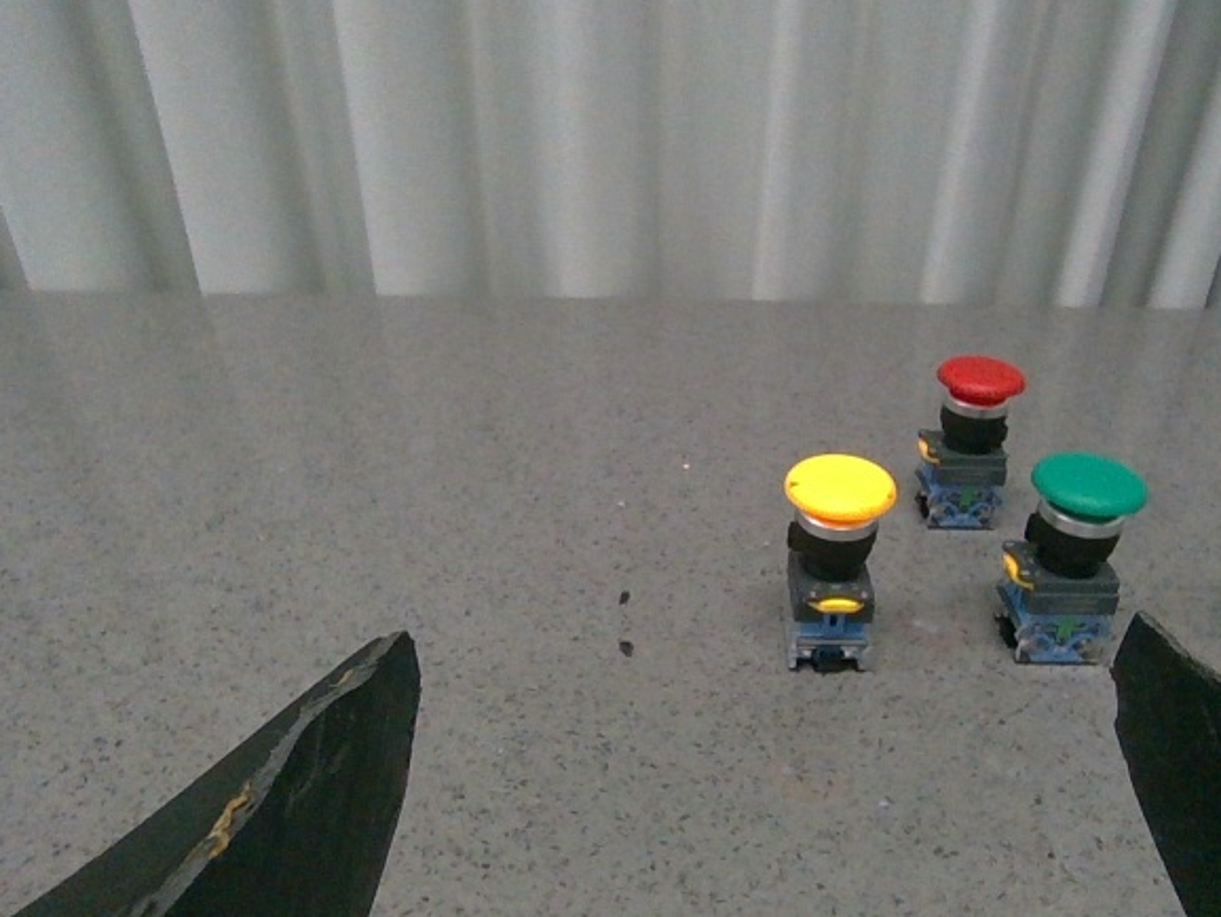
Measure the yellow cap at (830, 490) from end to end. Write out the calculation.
True span ≈ 3.9 cm
Edges: (784, 490), (896, 490)
Apparent span = 896 - 784 = 112 px
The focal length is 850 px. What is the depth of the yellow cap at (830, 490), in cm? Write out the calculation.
Distance from the camera = focal length · true span / apparent span = 850 · 3.9 / 112 = 29.6 cm
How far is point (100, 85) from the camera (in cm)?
64.8
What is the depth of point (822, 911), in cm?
23.4
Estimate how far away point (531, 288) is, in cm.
71.7
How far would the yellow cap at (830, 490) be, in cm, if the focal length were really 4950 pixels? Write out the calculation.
Distance from the camera = focal length · true span / apparent span = 4950 · 3.9 / 112 = 172.4 cm
